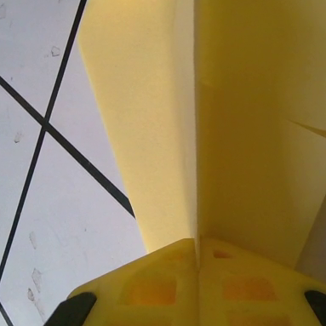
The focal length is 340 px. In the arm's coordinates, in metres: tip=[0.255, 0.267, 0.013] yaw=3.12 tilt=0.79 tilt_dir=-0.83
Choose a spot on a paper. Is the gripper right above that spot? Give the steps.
Paper: at (258, 52)
Going straight down, the gripper lands at: (204, 252)
Offset right in the picture ~ 0.022 m
Offset up in the picture ~ 0.053 m
Picture right, in the arm's axes = (cos(yaw), sin(yaw)) = (cos(3.12), sin(3.12)) = (-1.000, 0.022)
Picture up, in the arm's axes = (-sin(yaw), cos(yaw)) = (-0.022, -1.000)
Move = offset right * picture right + offset up * picture up = 0.022 * (-1.000, 0.022) + 0.053 * (-0.022, -1.000) = (-0.023, -0.053) m
Target = tip + move = (0.255, 0.267) + (-0.023, -0.053) = (0.232, 0.214) m
Distance to move = sqrt((-0.023)**2 + (-0.053)**2) = 0.058 m
Lined up (within 0.02 m)? 0.058 >= 0.02, so no
